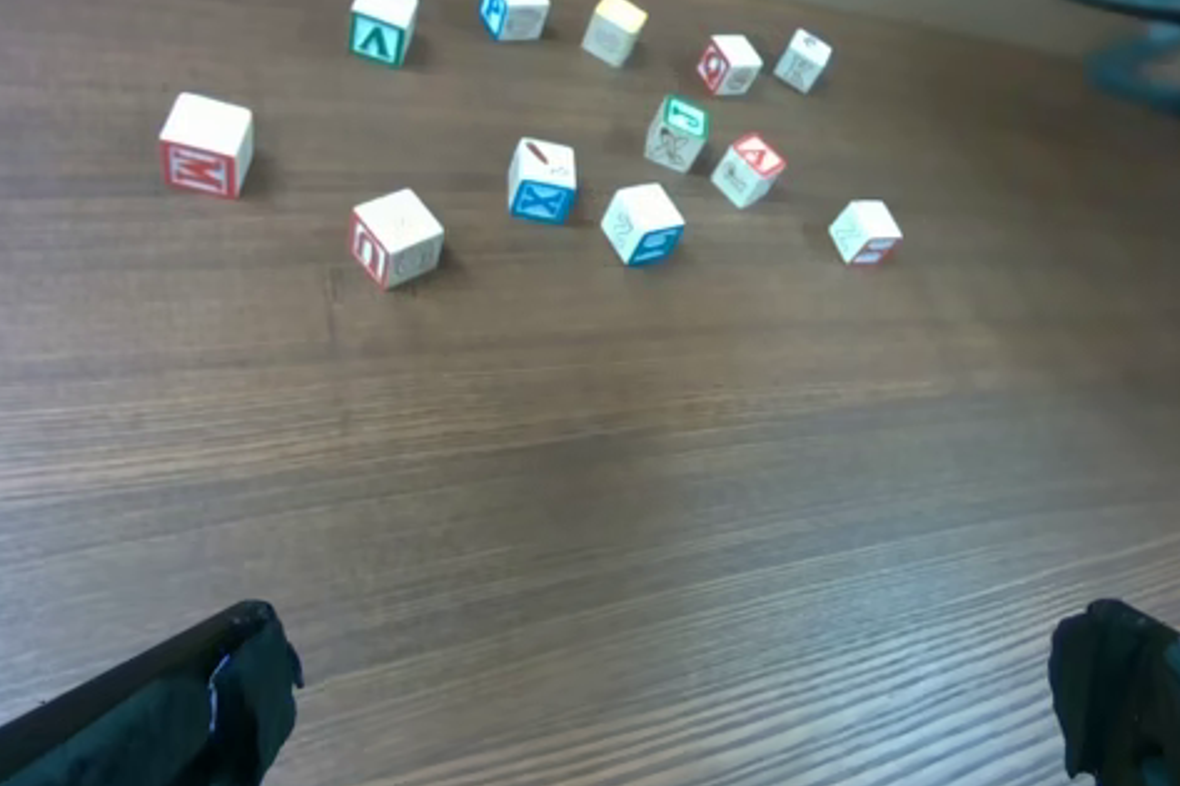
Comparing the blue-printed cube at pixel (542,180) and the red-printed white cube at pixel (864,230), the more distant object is the red-printed white cube.
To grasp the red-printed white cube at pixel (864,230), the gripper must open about 0.038m.
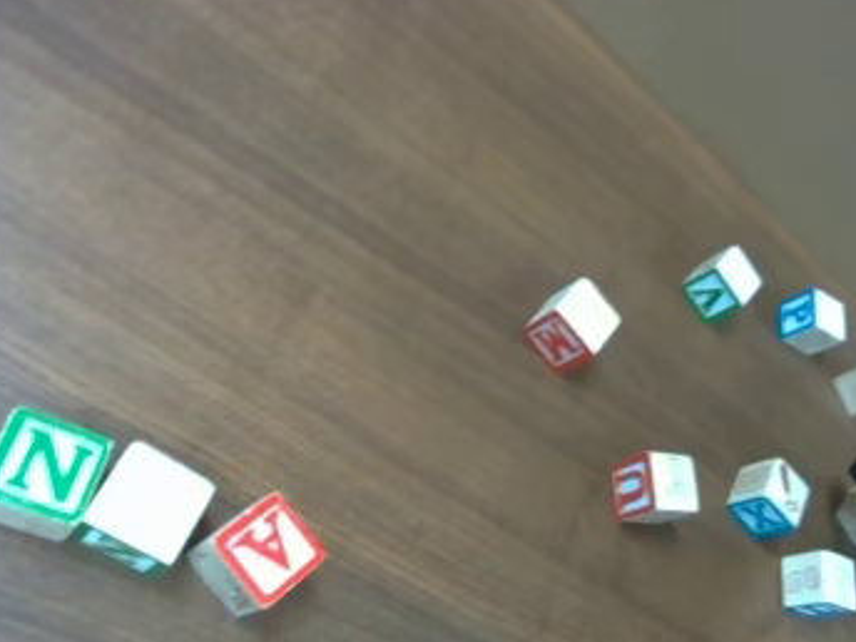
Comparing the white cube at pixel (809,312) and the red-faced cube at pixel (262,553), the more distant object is the white cube.
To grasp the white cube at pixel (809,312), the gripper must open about 0.041m.
